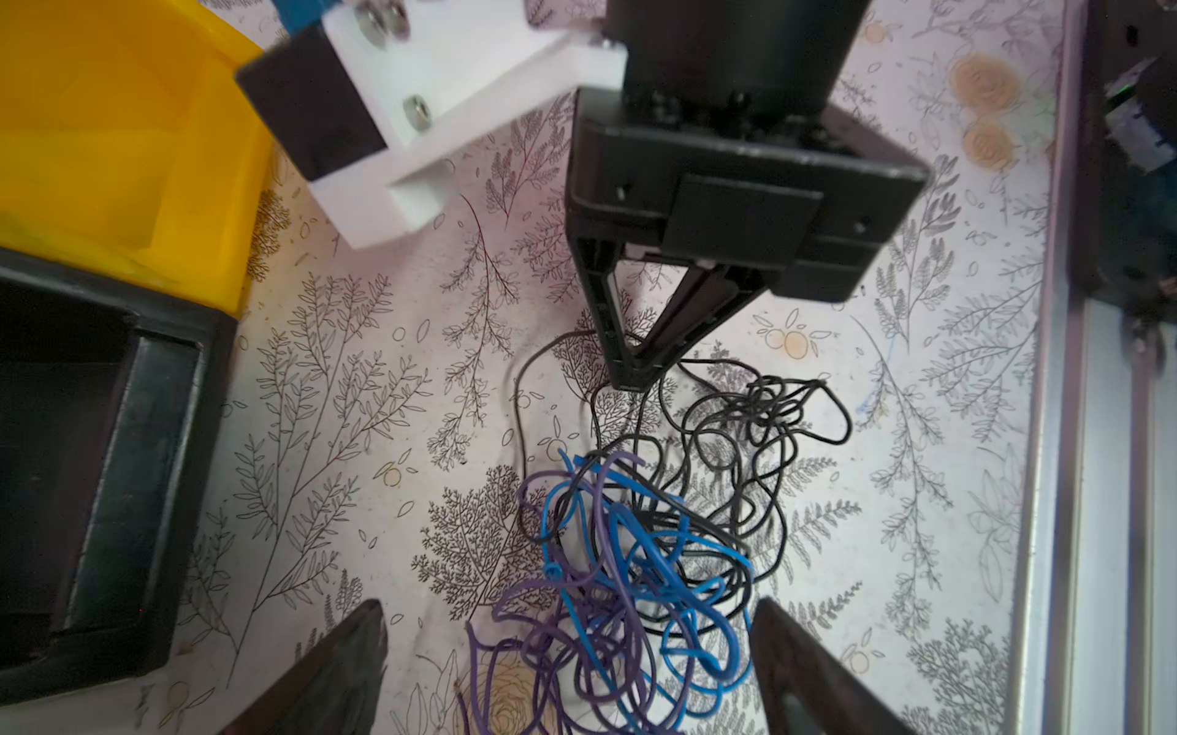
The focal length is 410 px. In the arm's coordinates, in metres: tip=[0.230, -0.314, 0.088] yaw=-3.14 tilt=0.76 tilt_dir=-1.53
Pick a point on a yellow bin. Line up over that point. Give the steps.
Yellow bin: pixel (132, 131)
Spot straight below the gripper: (574, 580)
Offset right in the image: about -0.233 m
Offset up in the image: about 0.206 m
Image right, in the arm's axes = (cos(yaw), sin(yaw)) = (cos(-3.14), sin(-3.14)) = (-1.000, -0.002)
Image up, in the arm's axes = (-sin(yaw), cos(yaw)) = (0.002, -1.000)
Move = offset right * image right + offset up * image up = -0.233 * (-1.000, -0.002) + 0.206 * (0.002, -1.000) = (0.233, -0.206) m
Target = tip + move = (0.230, -0.314) + (0.233, -0.206) = (0.463, -0.520) m
Length of the move = sqrt(0.233^2 + (-0.206)^2) = 0.311 m
Lined up to begin with (within 0.02 m)? 0.311 >= 0.02, so no
